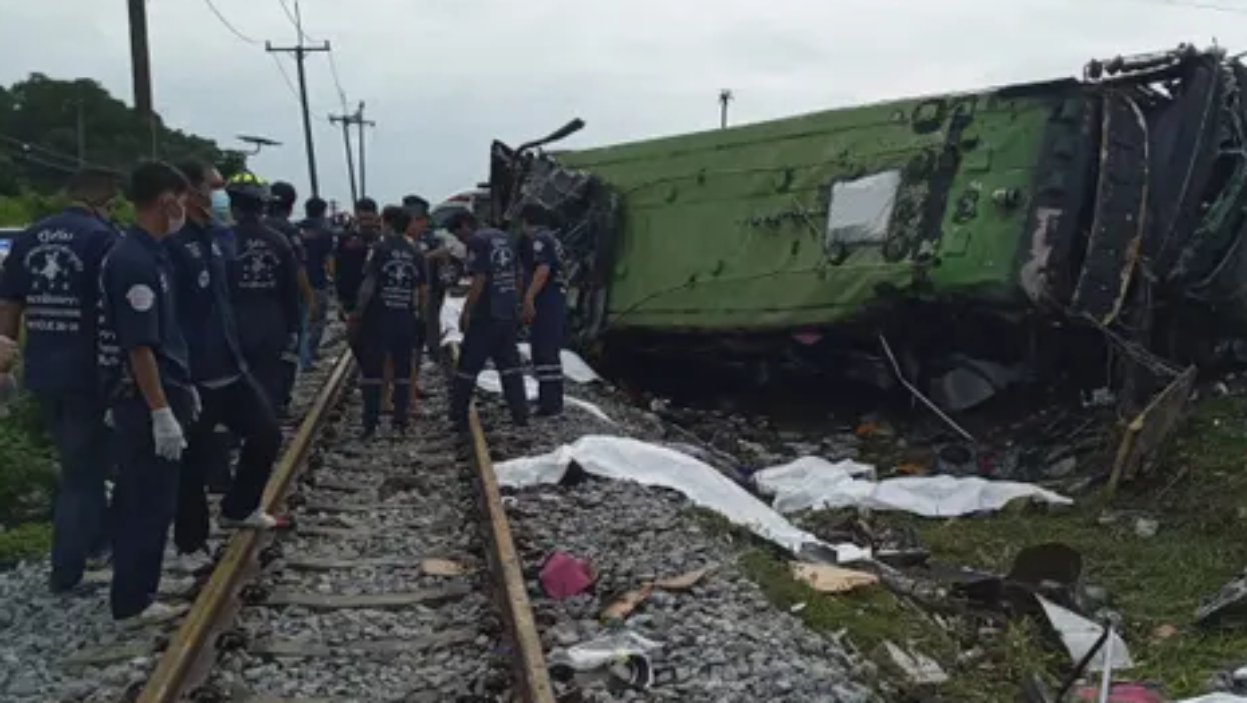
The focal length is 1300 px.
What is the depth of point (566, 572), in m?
5.289
